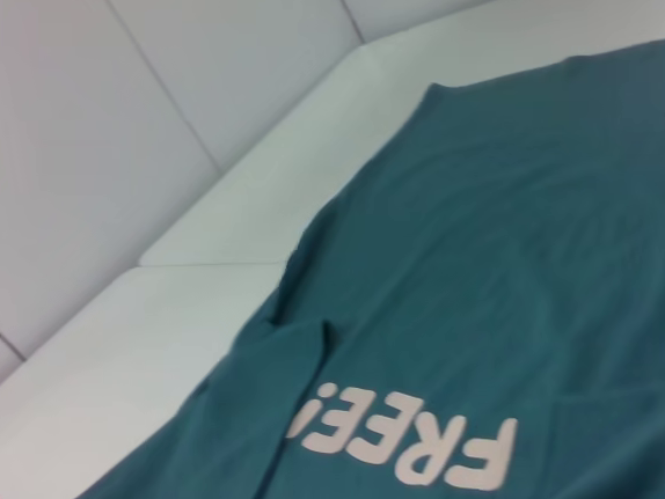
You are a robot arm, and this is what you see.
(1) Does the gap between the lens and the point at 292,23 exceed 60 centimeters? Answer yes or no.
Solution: Yes.
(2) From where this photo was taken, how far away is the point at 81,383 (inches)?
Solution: About 29 inches from the camera.
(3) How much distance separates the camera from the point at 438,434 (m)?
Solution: 0.41 meters or so.
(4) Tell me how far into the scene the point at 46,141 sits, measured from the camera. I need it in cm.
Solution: It's about 91 centimeters away.
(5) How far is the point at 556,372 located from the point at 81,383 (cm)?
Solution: Estimated: 52 centimeters.
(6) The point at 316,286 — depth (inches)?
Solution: The depth is 25 inches.
